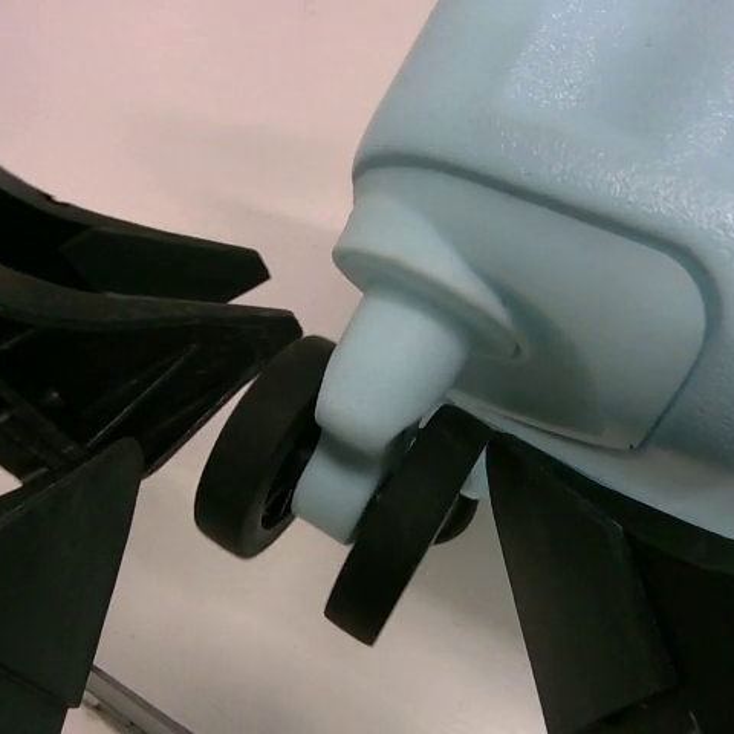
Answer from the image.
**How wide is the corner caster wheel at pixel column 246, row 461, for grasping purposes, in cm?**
1.9 centimetres

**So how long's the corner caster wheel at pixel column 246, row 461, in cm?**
4.7 centimetres

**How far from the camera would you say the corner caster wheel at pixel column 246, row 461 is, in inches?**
4.6 inches

